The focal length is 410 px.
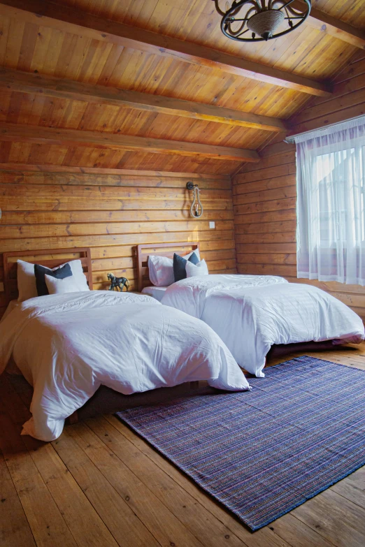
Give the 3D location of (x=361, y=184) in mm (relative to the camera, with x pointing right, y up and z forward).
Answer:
(1927, 965, 4379)

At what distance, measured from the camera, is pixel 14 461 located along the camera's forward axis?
2221 millimetres

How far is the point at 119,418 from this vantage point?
8.88 ft

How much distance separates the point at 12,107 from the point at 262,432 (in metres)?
3.46

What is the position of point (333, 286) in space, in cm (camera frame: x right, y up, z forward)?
(181, -15, 489)

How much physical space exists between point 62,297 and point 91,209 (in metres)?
1.61

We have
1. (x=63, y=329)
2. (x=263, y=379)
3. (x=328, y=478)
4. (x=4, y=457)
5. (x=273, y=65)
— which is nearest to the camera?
(x=328, y=478)

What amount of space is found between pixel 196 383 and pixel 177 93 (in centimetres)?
292

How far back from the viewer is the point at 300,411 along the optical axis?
2.64 meters

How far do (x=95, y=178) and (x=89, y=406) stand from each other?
293 centimetres

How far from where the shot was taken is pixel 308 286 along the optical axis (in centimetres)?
411

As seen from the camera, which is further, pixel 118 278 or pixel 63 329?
pixel 118 278

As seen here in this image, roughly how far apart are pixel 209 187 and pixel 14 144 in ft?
9.16

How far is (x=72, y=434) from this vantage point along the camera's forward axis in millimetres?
2525

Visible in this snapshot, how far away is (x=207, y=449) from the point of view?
224 centimetres

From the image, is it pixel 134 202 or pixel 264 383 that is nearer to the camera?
pixel 264 383

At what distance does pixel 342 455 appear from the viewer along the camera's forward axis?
2.10 metres

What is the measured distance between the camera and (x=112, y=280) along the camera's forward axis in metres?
4.80

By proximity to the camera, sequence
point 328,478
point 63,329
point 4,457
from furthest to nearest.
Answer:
point 63,329 > point 4,457 > point 328,478

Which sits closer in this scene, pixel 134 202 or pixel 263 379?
pixel 263 379

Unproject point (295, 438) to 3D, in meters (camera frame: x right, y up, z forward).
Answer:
(0.64, -0.94, 2.30)

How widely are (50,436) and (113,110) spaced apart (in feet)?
10.5

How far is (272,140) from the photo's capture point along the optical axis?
5551 mm
